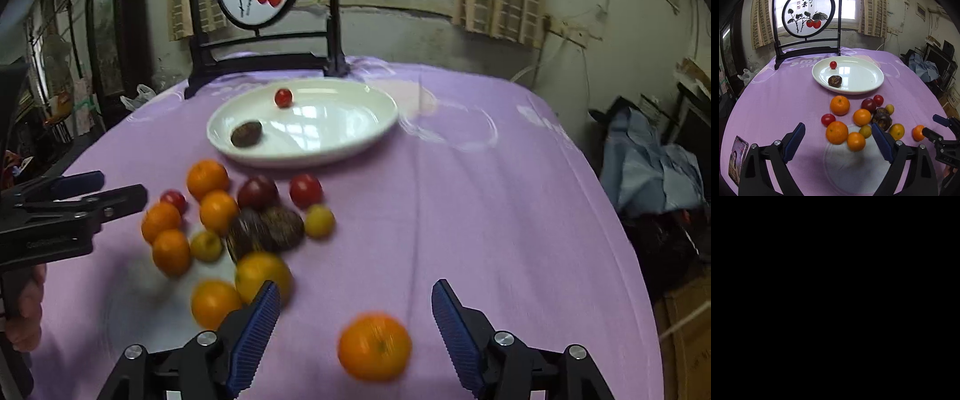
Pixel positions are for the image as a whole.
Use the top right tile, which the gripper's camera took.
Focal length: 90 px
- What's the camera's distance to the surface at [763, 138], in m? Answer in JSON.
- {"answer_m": 0.157}
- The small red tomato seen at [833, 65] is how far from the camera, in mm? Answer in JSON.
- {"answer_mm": 344}
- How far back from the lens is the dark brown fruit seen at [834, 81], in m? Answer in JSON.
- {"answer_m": 0.266}
